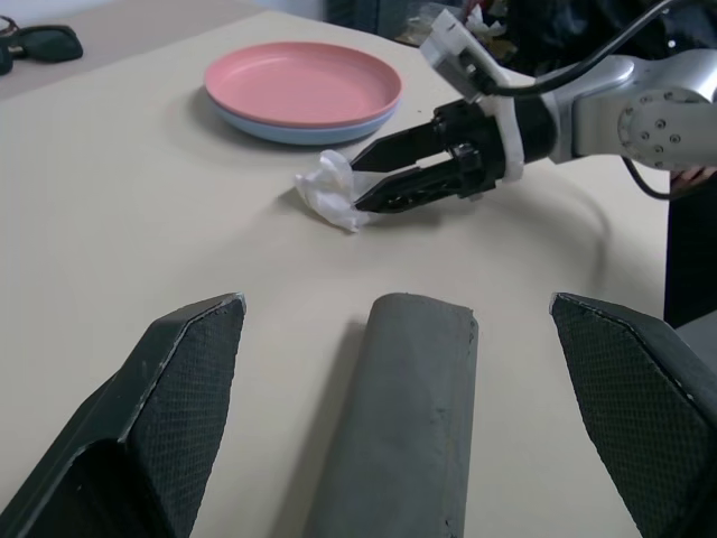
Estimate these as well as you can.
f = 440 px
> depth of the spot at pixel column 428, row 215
Somewhere near 34.1 centimetres.
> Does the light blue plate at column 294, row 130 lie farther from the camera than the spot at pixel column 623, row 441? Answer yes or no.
yes
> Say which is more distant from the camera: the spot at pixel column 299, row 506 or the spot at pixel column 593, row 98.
The spot at pixel column 593, row 98 is further.
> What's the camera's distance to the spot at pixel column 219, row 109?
Somewhere near 38.9 centimetres.
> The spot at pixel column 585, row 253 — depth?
The depth is 32.1 centimetres.
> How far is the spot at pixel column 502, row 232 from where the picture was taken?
Depth: 33.2 centimetres.
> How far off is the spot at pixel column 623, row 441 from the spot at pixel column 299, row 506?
Roughly 14.9 centimetres.
